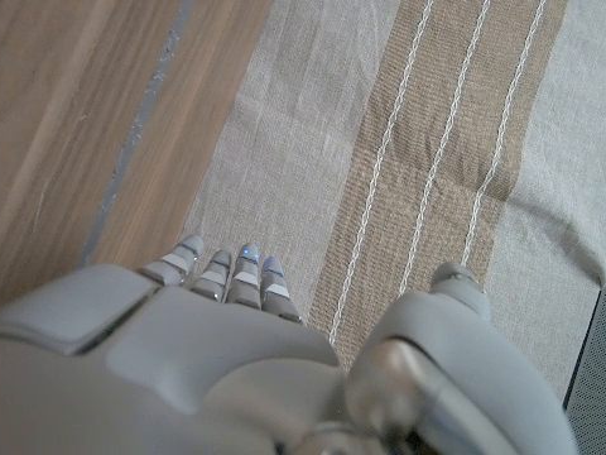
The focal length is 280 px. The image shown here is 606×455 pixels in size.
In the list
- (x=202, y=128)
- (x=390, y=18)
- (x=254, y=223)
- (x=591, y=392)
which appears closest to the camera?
(x=202, y=128)

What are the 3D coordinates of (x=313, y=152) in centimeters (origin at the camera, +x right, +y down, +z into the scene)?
(1.8, -12.8, 52.7)

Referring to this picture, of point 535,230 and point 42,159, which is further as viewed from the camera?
point 535,230

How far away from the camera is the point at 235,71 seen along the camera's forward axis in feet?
1.48

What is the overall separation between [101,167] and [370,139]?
17.83 inches

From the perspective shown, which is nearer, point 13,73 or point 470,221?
point 13,73

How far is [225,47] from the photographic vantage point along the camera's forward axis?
370 mm

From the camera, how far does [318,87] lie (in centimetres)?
53.3

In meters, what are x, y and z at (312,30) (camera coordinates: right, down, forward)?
(0.016, -0.336, 0.534)

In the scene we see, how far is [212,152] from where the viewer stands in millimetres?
490

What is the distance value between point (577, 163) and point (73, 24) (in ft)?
2.70

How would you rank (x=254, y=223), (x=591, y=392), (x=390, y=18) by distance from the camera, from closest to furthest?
(x=254, y=223)
(x=390, y=18)
(x=591, y=392)

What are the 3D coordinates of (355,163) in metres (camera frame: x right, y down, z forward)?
(0.097, -0.110, 0.540)

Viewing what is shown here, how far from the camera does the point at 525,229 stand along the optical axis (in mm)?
589

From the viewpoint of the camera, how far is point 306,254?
0.51 m

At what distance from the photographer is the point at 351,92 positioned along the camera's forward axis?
1.773ft

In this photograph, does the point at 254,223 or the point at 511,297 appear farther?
the point at 511,297

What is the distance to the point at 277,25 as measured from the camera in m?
0.53

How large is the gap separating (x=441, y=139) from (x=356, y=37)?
240 millimetres

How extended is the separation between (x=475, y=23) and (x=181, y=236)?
26.76 inches

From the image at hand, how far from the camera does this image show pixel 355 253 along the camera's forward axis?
0.53m

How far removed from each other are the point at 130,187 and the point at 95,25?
0.433 ft

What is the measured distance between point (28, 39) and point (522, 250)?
2.429 ft
